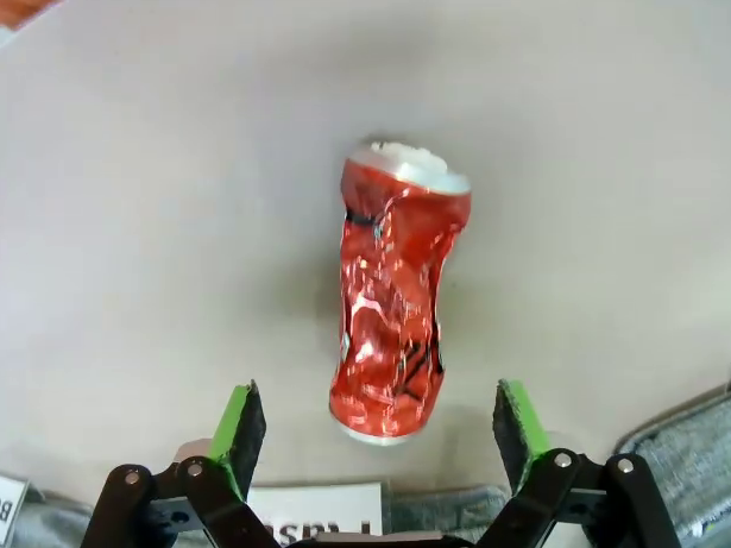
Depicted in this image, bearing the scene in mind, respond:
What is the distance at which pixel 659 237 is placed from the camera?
199mm

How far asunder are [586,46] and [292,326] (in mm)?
209

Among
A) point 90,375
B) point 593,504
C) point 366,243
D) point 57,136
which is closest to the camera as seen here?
point 593,504

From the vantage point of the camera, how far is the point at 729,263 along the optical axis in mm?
201

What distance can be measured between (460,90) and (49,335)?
295mm

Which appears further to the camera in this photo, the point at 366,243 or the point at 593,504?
the point at 366,243

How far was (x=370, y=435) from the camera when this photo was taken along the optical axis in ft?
0.622

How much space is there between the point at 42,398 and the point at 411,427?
0.928 ft

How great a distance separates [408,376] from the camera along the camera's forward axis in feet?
0.598

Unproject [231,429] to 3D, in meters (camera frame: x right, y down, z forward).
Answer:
(-0.038, 0.044, 0.113)

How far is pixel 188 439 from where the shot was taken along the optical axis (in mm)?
256

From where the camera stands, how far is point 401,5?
0.171 m

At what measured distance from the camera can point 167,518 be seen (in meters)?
0.086

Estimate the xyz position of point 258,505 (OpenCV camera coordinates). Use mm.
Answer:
(-73, 156, 256)

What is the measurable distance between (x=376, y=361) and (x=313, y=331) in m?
0.053

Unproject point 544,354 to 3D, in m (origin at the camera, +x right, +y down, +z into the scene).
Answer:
(0.101, 0.045, 0.224)

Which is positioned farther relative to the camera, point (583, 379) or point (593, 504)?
point (583, 379)

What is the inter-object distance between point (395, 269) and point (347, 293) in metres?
0.025

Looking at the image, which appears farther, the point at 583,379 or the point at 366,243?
the point at 583,379

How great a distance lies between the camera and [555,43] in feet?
0.563

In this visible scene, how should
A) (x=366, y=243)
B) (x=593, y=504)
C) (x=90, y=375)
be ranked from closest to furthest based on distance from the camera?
(x=593, y=504), (x=366, y=243), (x=90, y=375)

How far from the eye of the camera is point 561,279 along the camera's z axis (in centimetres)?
21.0

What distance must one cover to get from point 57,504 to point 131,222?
1.045 ft
